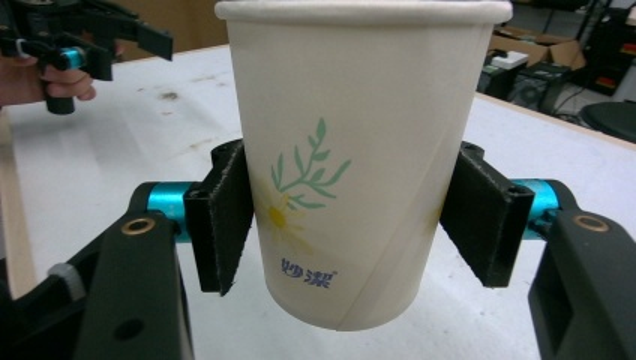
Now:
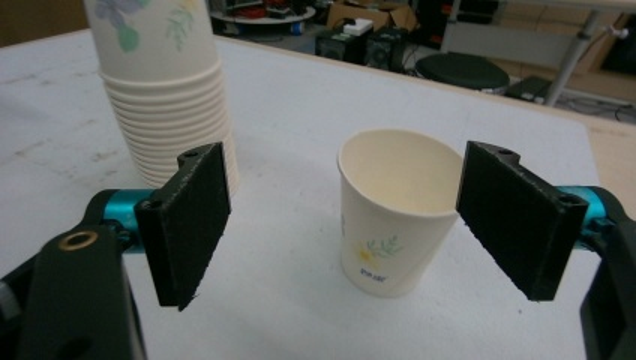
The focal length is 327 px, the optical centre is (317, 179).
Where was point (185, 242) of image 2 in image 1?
on the gripper
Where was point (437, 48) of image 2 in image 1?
[609, 94]
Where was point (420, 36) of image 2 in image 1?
[586, 78]
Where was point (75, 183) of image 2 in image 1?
hidden
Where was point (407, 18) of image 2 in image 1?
[574, 56]
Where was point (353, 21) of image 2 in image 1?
[504, 53]
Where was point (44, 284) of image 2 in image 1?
on the gripper
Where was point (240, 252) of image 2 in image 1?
hidden
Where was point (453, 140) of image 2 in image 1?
out of view
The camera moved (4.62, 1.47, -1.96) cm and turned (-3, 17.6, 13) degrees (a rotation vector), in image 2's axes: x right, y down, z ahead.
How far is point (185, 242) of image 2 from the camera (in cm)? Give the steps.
In image 1: it moves with the camera, so can't triangulate
Estimated depth ≈ 7.7 cm
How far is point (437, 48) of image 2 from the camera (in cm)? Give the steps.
In image 1: (609, 94)
Lens distortion: small
Corrected for the turn = (609, 94) rotated by (3, -17.6, -13) degrees = (445, 49)
Parallax in x = 445 - 437 = 8 px, too small to triangulate
Estimated depth ≈ 265.3 cm
